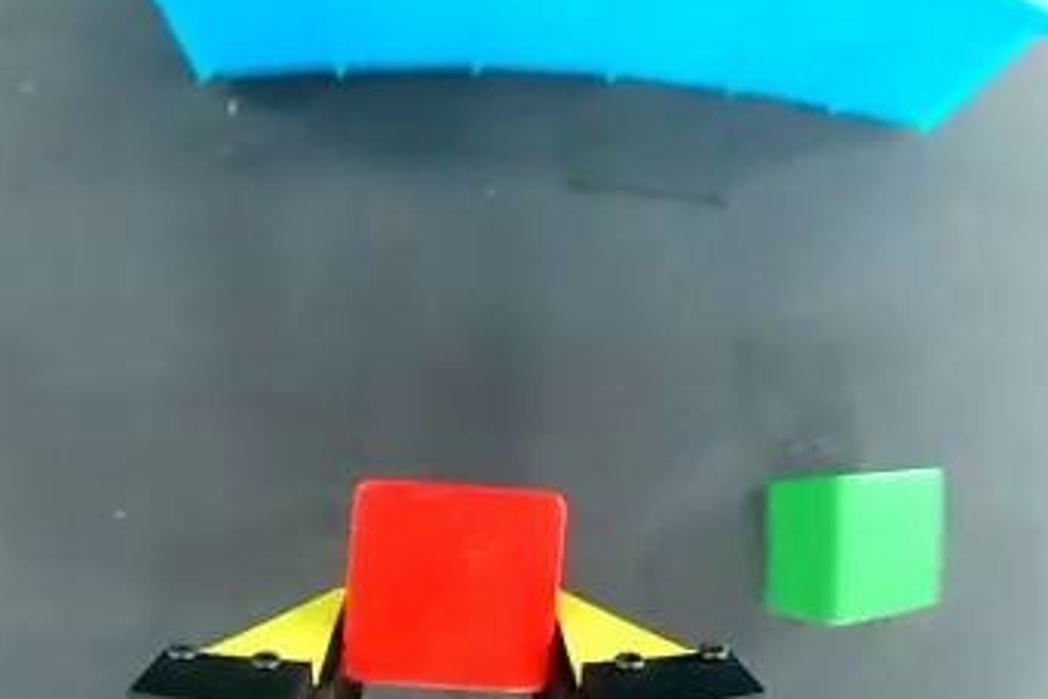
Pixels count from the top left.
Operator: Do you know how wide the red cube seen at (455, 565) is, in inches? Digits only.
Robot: 1.3
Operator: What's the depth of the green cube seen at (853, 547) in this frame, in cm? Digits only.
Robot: 10.3
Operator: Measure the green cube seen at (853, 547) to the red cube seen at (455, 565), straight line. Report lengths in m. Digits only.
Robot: 0.078
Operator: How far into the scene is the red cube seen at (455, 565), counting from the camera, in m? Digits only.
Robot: 0.093
